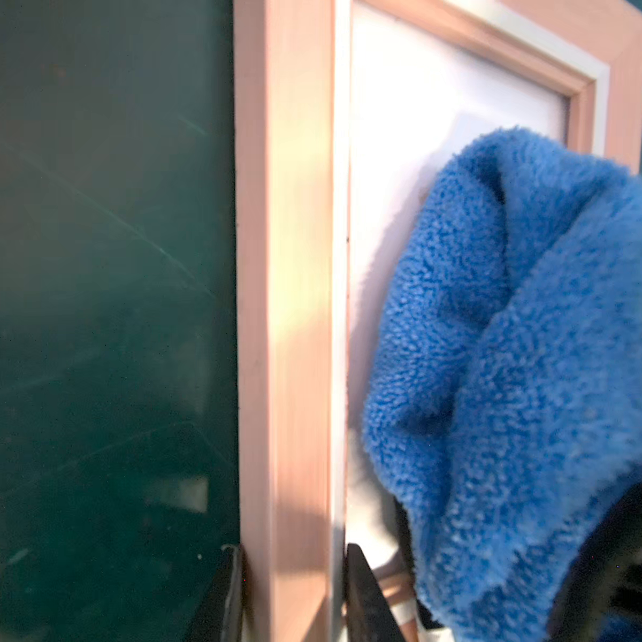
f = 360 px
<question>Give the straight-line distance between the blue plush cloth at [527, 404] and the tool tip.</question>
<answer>6.4 centimeters</answer>
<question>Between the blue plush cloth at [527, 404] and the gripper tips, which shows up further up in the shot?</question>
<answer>the blue plush cloth at [527, 404]</answer>
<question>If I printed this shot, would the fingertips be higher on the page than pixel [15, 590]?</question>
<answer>yes</answer>
